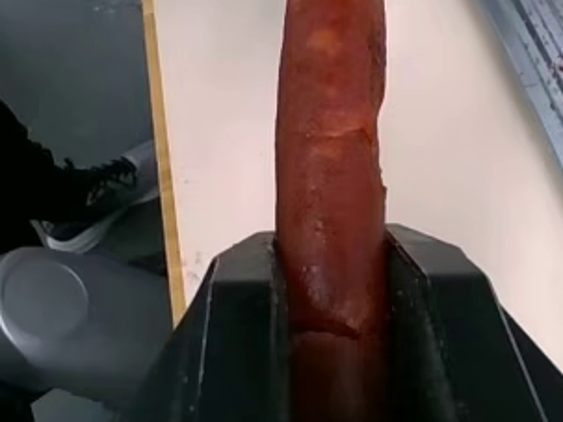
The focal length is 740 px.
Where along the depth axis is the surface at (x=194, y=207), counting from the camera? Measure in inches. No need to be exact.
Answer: 12 in
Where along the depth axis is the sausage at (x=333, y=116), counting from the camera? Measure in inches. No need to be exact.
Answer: 4 in
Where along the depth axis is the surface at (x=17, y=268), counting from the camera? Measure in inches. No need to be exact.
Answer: 17 in
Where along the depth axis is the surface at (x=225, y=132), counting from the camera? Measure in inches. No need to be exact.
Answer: 13 in
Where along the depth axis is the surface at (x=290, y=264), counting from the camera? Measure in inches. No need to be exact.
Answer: 3 in
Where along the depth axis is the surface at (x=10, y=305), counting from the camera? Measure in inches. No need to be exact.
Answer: 17 in
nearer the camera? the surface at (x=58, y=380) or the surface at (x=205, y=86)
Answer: The surface at (x=205, y=86)
